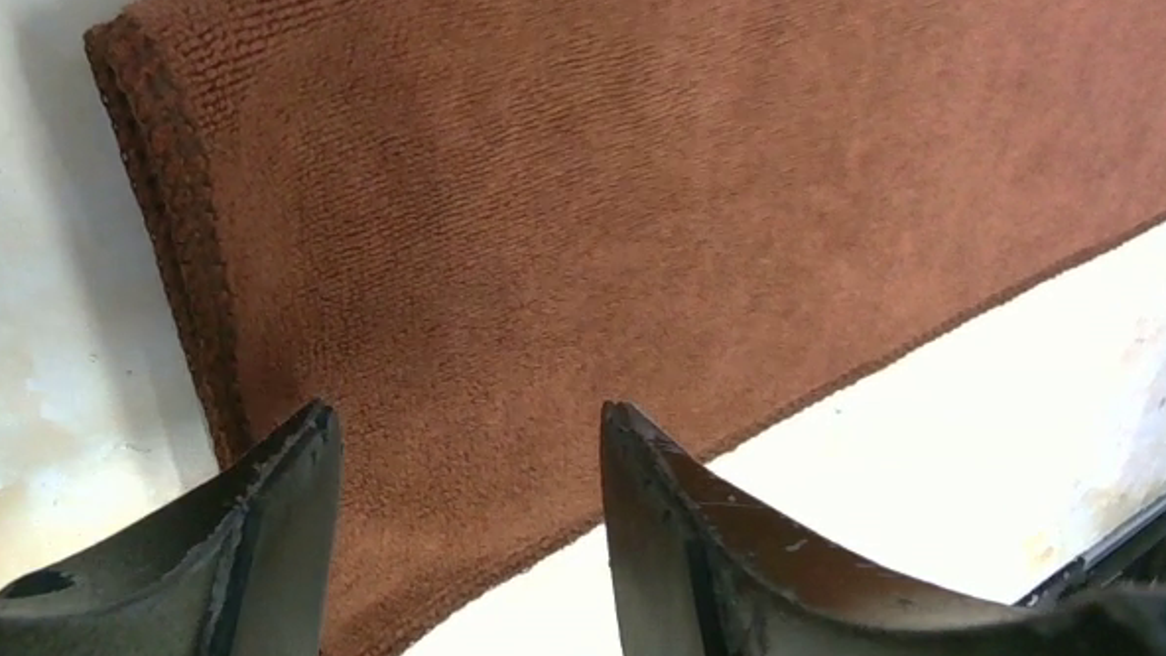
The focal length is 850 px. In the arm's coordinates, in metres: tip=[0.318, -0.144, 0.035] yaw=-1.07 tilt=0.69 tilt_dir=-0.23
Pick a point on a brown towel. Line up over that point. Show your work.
Brown towel: pixel (637, 138)
Going straight down, the gripper lands at: (412, 374)
Offset right in the image ≈ 0.052 m
Offset up in the image ≈ 0.042 m
Image right, in the arm's axes = (cos(yaw), sin(yaw)) = (cos(-1.07), sin(-1.07)) = (0.480, -0.877)
Image up, in the arm's axes = (-sin(yaw), cos(yaw)) = (0.877, 0.480)
Move = offset right × image right + offset up × image up = 0.052 × (0.480, -0.877) + 0.042 × (0.877, 0.480) = (0.062, -0.025) m
Goal = tip + move = (0.318, -0.144) + (0.062, -0.025) = (0.380, -0.169) m
Length of the move = √(0.062² + (-0.025)²) = 0.067 m
Lined up before the move (within 0.02 m)? 0.067 ≥ 0.02, so no
